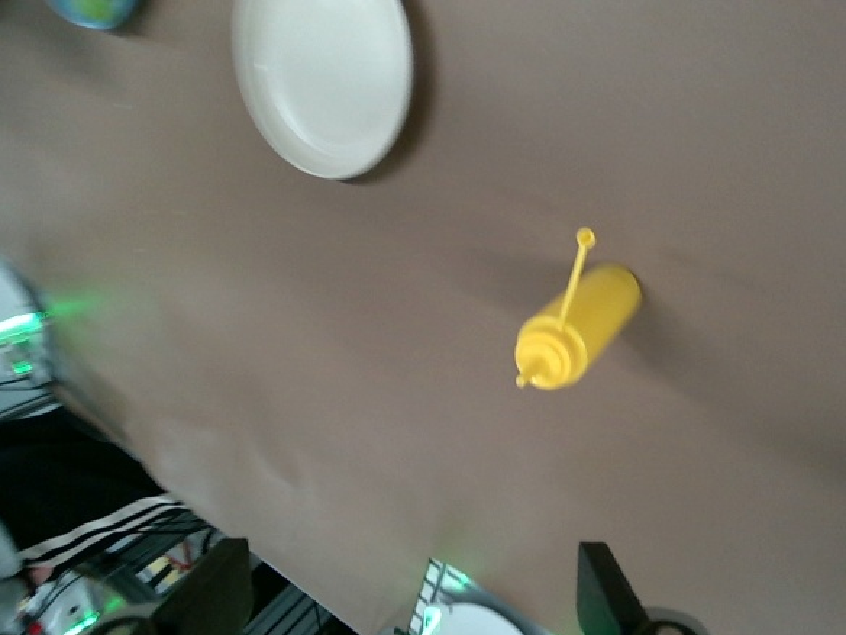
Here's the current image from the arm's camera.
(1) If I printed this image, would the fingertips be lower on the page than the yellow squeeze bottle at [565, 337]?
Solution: Yes.
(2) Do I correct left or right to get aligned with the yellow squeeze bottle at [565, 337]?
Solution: Right.
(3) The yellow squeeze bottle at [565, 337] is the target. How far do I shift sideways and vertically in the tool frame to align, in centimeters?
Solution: Right: 8.1 cm, up: 4.6 cm.
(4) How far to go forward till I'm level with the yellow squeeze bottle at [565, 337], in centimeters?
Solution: 19.1 cm.
